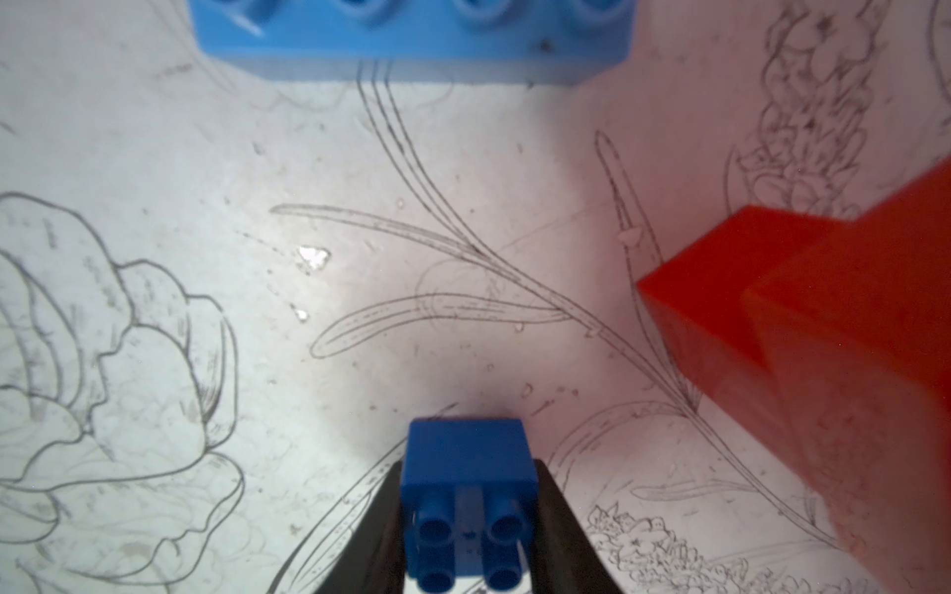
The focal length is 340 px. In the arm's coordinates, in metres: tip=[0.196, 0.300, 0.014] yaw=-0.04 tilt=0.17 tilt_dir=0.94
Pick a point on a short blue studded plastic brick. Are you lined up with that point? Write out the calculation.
Short blue studded plastic brick: pixel (468, 458)
Where the gripper would land: (469, 482)
Error right in the picture ≈ -0.002 m
Error up in the picture ≈ 0.015 m
Picture right, in the arm's axes = (cos(yaw), sin(yaw)) = (cos(-0.04), sin(-0.04)) = (0.999, -0.040)
Picture up, in the arm's axes = (-sin(yaw), cos(yaw)) = (0.040, 0.999)
Move = error right × picture right + error up × picture up = -0.002 × (0.999, -0.040) + 0.015 × (0.040, 0.999) = (-0.001, 0.015) m
New position = tip + move = (0.196, 0.300) + (-0.001, 0.015) = (0.195, 0.315) m
Length of the move = √((-0.001)² + 0.015²) = 0.015 m
Lined up (within 0.02 m)? 0.015 < 0.02, so yes
